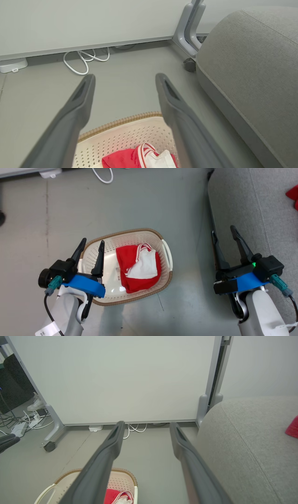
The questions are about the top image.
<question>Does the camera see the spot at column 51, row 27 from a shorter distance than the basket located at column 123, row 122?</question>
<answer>no</answer>
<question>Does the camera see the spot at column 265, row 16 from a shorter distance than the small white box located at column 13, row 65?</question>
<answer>yes</answer>
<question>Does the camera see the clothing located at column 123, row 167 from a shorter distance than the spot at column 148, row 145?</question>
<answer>yes</answer>
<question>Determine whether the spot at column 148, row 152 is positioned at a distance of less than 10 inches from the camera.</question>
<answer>no</answer>
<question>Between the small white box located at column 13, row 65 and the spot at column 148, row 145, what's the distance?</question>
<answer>roughly 21.2 inches</answer>
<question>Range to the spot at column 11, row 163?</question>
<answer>roughly 14.5 inches</answer>
